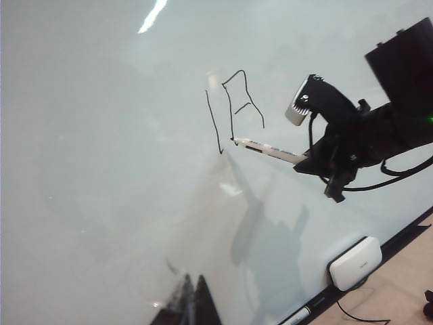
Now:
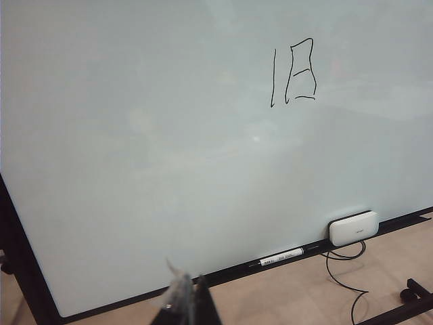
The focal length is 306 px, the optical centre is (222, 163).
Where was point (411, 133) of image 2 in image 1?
hidden
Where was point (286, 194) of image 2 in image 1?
[269, 248]
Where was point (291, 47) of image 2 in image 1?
[223, 84]
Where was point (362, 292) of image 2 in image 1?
[384, 322]
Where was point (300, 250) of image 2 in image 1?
[306, 310]
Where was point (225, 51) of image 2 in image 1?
[149, 106]
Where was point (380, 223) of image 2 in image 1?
[382, 247]
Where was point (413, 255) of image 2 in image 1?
[419, 263]
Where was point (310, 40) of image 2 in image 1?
[242, 72]
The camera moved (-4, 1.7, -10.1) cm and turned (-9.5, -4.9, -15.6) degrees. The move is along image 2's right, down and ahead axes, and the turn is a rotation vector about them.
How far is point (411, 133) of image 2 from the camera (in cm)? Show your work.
In image 1: hidden, so can't triangulate
Depth by eye: about 72.0 cm
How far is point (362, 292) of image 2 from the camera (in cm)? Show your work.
In image 1: (384, 322)
Lens distortion: small
Corrected for the turn = (384, 322) rotated by (9.5, 4.9, 15.6) degrees = (363, 306)
Parallax in y = 306 - 292 = 14 px
Pixels from centre = 306 - 163 = 143 px
Depth = (focal length * move down - pixels from centre * move ahead) / parallax = (306 * 1.7 - 143 * (-10.1)) / 14 = (520.2 - (-1444.3)) / 14 = 1964.5 / 14 = 140.3 cm
